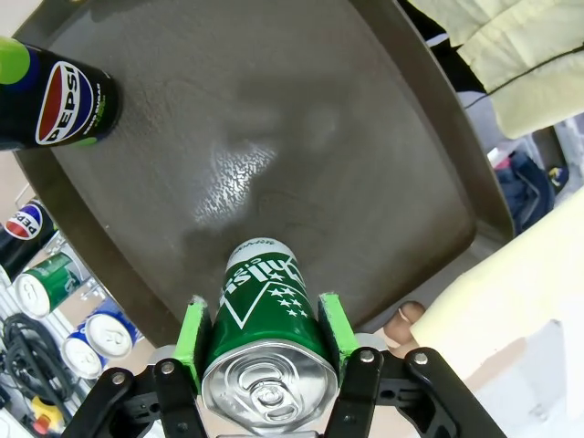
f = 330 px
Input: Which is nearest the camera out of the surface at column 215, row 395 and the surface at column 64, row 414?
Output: surface at column 215, row 395
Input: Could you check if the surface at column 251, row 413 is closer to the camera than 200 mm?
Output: yes
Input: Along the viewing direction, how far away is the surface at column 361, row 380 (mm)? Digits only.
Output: 92
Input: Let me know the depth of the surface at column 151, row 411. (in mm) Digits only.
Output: 94
